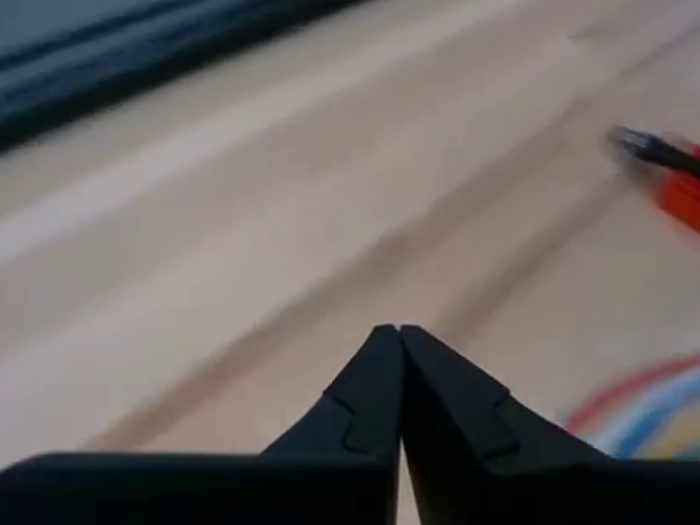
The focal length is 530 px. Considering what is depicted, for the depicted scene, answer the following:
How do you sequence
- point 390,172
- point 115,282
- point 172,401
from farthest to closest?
point 390,172
point 115,282
point 172,401

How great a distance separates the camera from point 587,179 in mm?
291

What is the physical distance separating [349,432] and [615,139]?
305 mm

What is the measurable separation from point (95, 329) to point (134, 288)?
0.022m

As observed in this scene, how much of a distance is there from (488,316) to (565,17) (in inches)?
9.89

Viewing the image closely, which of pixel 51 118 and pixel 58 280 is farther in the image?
pixel 51 118

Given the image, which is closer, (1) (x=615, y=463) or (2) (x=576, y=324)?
(1) (x=615, y=463)

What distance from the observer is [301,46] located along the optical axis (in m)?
0.312

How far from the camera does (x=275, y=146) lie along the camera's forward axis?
269 millimetres

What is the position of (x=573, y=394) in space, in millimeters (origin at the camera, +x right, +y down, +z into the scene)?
(93, 56, 223)

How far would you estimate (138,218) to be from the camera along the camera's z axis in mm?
236

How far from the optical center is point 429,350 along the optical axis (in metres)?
0.091

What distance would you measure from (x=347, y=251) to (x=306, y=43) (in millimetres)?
146

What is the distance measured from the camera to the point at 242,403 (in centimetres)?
20.1

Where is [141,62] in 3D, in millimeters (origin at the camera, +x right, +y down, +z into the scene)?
(-107, -102, 267)

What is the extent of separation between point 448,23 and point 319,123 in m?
0.131

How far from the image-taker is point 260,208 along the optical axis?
0.249 m

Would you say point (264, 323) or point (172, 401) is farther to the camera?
point (264, 323)

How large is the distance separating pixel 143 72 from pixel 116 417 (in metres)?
0.176

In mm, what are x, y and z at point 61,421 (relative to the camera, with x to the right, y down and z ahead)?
(-104, 57, 187)

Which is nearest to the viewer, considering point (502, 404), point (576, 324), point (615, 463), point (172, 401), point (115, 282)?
point (615, 463)

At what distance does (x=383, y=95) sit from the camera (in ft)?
0.987

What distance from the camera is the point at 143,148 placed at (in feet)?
0.841
